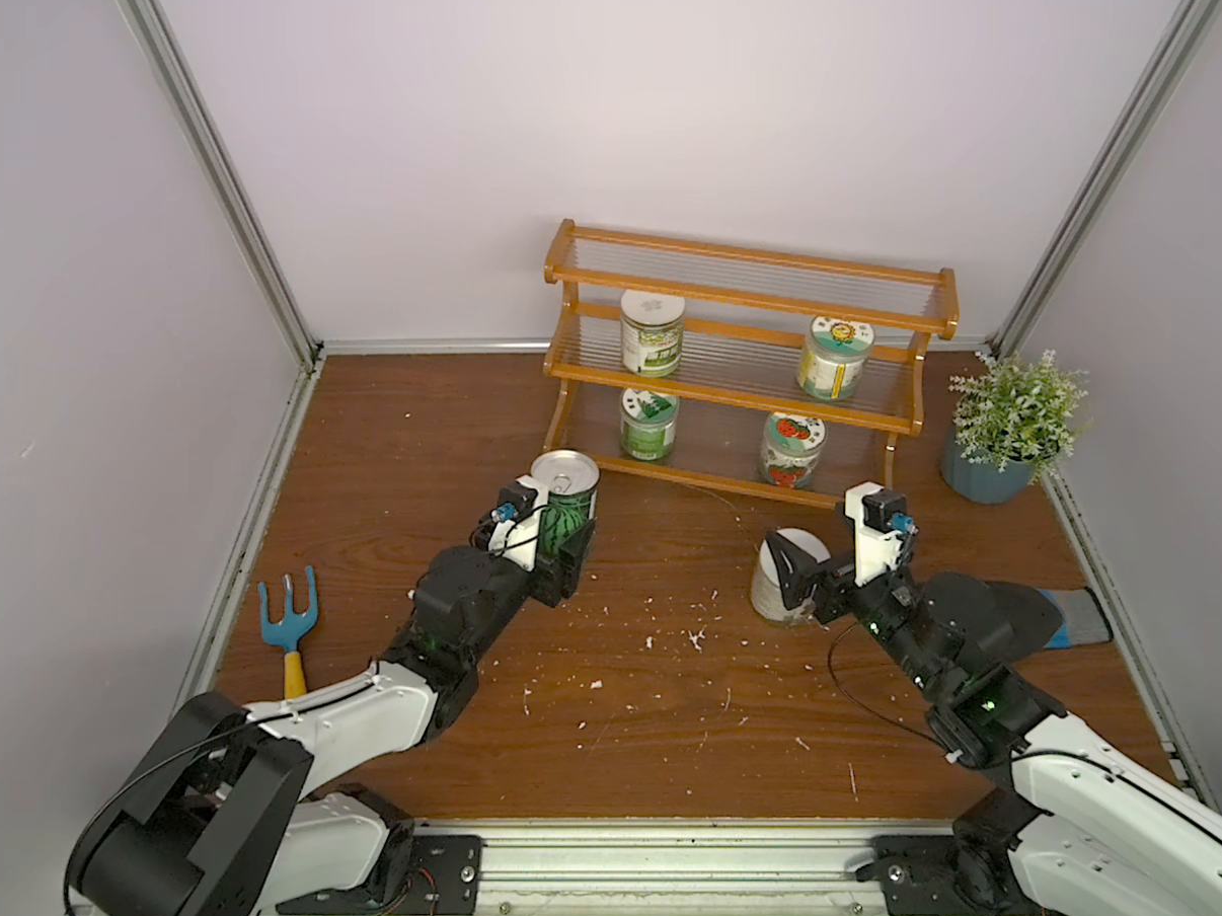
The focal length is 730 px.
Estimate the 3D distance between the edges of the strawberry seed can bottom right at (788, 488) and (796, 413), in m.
0.11
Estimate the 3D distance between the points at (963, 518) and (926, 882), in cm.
46.8
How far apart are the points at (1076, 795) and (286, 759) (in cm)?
54.5
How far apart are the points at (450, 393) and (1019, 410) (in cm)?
81.2
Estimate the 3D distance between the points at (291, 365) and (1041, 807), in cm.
118.1
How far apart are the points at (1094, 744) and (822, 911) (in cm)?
34.7
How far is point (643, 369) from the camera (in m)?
0.98
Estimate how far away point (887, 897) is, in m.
0.73
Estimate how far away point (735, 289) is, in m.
0.90
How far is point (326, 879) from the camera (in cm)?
59.2
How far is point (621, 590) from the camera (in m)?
0.96
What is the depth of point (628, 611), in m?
0.94
